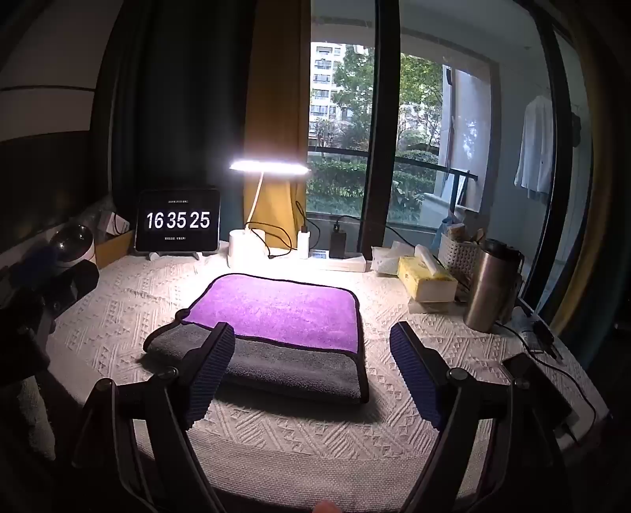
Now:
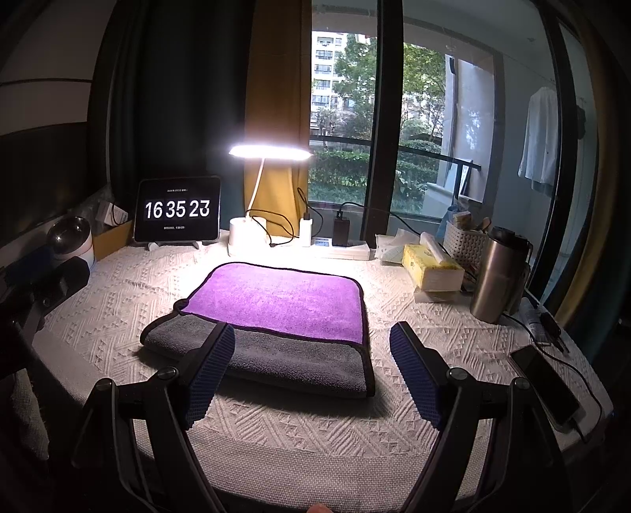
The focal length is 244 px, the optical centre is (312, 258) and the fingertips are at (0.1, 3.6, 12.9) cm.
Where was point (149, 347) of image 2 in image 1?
[152, 355]
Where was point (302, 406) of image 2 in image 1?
[299, 412]
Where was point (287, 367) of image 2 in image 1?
[285, 375]
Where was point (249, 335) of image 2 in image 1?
[249, 344]
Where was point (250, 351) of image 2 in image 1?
[249, 359]
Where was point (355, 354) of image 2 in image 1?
[350, 362]
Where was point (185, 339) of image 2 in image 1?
[187, 347]
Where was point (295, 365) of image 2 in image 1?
[293, 372]
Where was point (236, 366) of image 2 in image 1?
[237, 374]
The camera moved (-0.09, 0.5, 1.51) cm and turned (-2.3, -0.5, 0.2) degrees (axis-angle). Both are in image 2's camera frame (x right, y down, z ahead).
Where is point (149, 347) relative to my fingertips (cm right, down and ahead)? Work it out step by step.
Same point in image 1: (152, 355)
Lens distortion: too large to triangulate
Estimated depth ≈ 25.1 cm
Right of the camera ≈ -21.3 cm
Down from the camera ≈ 11.7 cm
Offset = (right, down, depth) - fingertips = (-21.3, 11.7, 25.1) - (0.1, 3.6, 12.9) = (-21.4, 8.1, 12.2) cm
Between the fingers? no
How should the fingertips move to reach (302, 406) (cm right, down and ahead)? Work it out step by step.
Same point in image 1: (299, 412)
Lens distortion: too large to triangulate
Estimated depth ≈ 22.6 cm
Right of the camera ≈ -1.1 cm
Down from the camera ≈ 15.9 cm
Offset = (right, down, depth) - fingertips = (-1.1, 15.9, 22.6) - (0.1, 3.6, 12.9) = (-1.2, 12.3, 9.7) cm
Between the fingers? no
